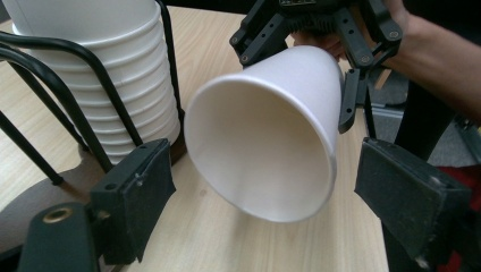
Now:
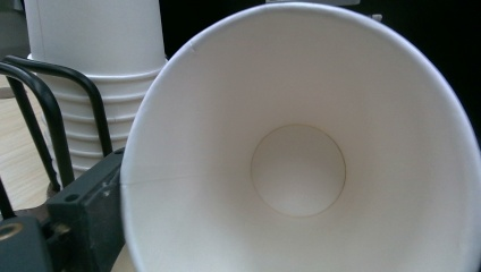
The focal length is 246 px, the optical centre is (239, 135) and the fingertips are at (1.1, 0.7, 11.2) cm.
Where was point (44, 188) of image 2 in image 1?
[75, 149]
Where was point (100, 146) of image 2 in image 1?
[114, 111]
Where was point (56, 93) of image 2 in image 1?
[56, 67]
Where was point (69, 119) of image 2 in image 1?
[77, 89]
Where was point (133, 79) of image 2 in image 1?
[129, 38]
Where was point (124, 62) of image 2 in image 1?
[115, 23]
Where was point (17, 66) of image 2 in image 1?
[9, 46]
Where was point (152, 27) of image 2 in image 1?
out of view
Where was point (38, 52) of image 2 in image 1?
[22, 27]
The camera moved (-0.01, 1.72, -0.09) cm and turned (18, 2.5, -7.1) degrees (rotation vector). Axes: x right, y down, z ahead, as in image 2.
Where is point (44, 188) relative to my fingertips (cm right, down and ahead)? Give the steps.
In image 1: (75, 149)
Lens distortion: small
Corrected for the turn = (75, 149) rotated by (-18, -2.5, 7.1) degrees = (43, 208)
Shift in y = 208 - 188 = 20 px
Pixels from centre = 208 - 135 = 73 px
Depth = (focal length · move down - pixels from centre · move ahead) / shift = (246 · 1.72 - 73 · (-0.09)) / 20 = (423.12 - (-6.57)) / 20 = 429.69 / 20 = 21.5 cm
Right of the camera ≈ -17.2 cm
Down from the camera ≈ 4.7 cm
Offset = (right, down, depth) - fingertips = (-17.2, 4.7, 21.5) - (1.1, 0.7, 11.2) = (-18.3, 4.0, 10.3) cm
Between the fingers? no
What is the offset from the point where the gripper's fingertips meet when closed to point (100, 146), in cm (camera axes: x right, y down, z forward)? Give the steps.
In image 1: (114, 111)
Lens distortion: small
Corrected for the turn = (114, 111) rotated by (-18, -2.5, 7.1) degrees = (98, 173)
Shift in y = 173 - 146 = 27 px
Pixels from centre = 173 - 135 = 38 px
Depth = (focal length · move down - pixels from centre · move ahead) / shift = (246 · 1.72 - 38 · (-0.09)) / 27 = (423.12 - (-3.42)) / 27 = 426.54 / 27 = 15.8 cm
Right of the camera = (x - centre x) · depth / focal length = (100 - 239) · 15.8 / 246 = -8.9 cm
Down from the camera = (y - centre y) · depth / focal length = (146 - 135) · 15.8 / 246 = 0.7 cm
Offset = (right, down, depth) - fingertips = (-8.9, 0.7, 15.8) - (1.1, 0.7, 11.2) = (-10.0, 0.0, 4.6) cm
Between the fingers? no
